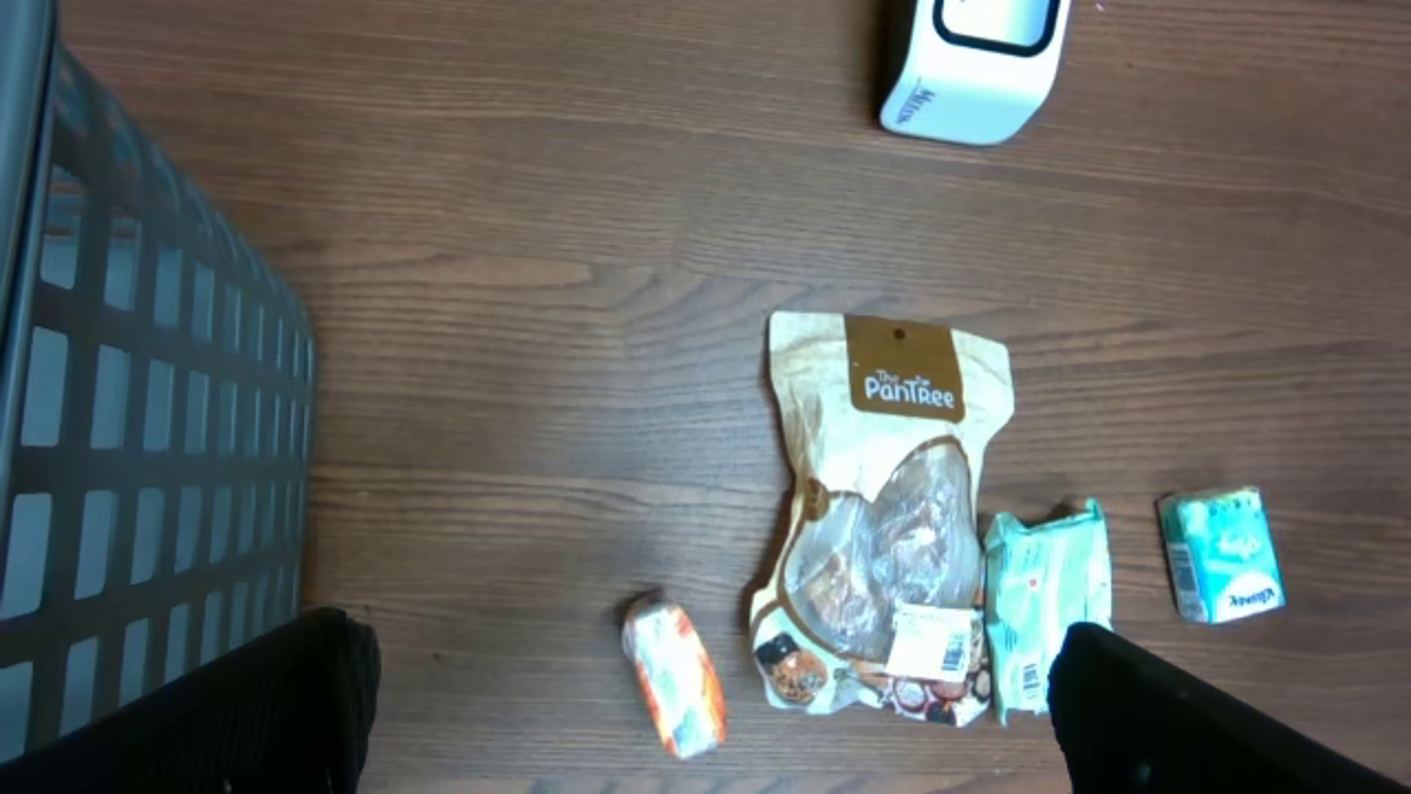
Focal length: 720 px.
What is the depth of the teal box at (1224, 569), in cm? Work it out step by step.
Physical span ≈ 7.7 cm
Edges: (1208, 490), (1234, 617)
Apparent span = √((1234 - 1208)² + (617 - 490)²) = 130 px
Distance = focal length · physical span / apparent span = 720 · 7.7 / 130 = 42.6 cm
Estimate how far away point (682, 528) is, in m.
0.408
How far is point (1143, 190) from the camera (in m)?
0.478
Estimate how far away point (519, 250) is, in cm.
41.1
